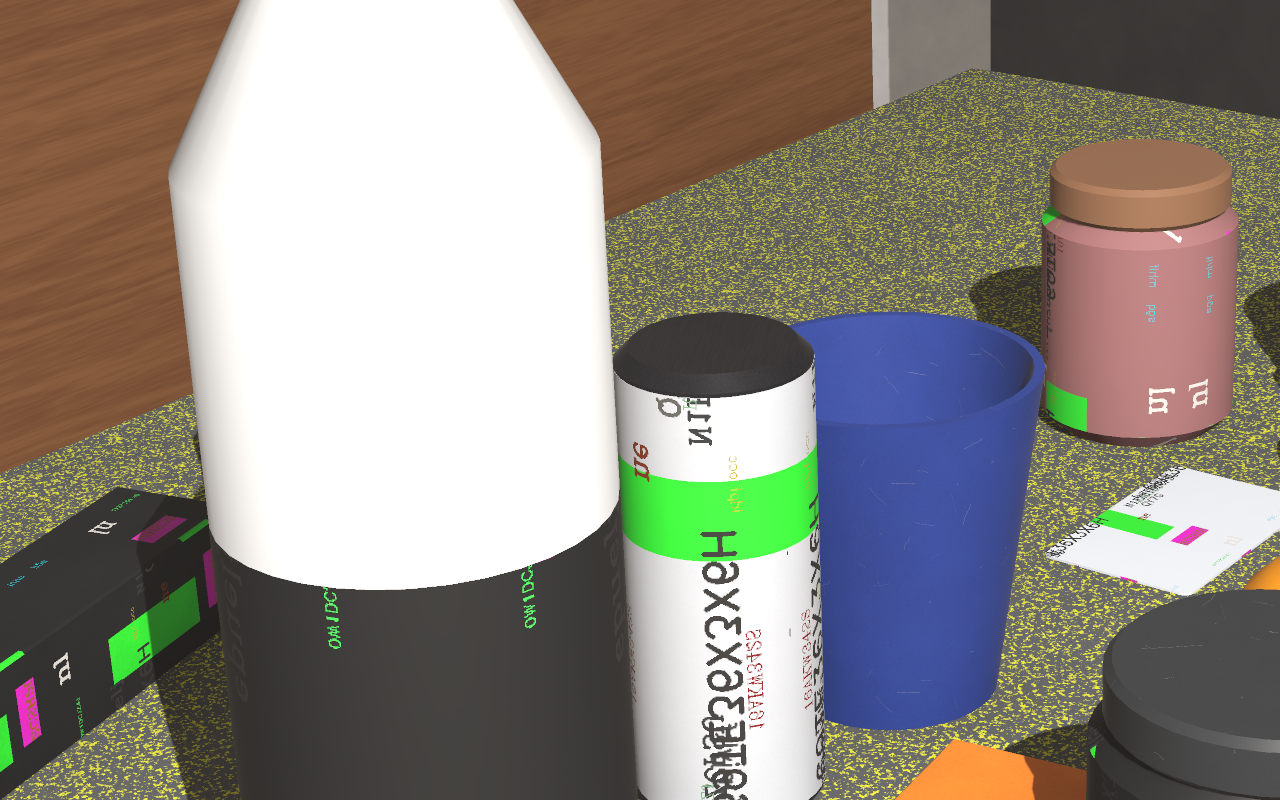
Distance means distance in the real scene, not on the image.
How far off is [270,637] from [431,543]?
4.4 centimetres

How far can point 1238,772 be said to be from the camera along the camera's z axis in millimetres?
615

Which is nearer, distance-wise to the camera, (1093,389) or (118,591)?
(118,591)

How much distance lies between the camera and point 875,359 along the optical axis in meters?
0.857

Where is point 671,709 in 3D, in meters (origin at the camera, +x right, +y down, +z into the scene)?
(0.008, 0.083, 0.763)

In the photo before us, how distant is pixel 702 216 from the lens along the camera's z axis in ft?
4.145

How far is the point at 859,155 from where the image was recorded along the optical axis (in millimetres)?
1335

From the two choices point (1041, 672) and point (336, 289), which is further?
point (1041, 672)

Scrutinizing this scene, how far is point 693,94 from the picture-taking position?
1.410 metres

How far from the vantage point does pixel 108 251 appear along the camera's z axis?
3.751ft

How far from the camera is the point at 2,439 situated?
1.122m

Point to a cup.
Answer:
(918, 509)

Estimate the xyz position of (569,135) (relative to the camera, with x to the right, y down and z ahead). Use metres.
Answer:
(-0.014, -0.053, 0.565)

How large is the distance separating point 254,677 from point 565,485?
7.9 centimetres

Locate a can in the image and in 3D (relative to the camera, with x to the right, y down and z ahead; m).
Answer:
(722, 557), at (0.021, 0.041, 0.741)

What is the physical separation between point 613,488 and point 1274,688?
0.157 metres

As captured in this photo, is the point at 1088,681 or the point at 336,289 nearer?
the point at 336,289

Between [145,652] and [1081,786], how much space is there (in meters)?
0.304

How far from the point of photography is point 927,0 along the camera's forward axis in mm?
3397
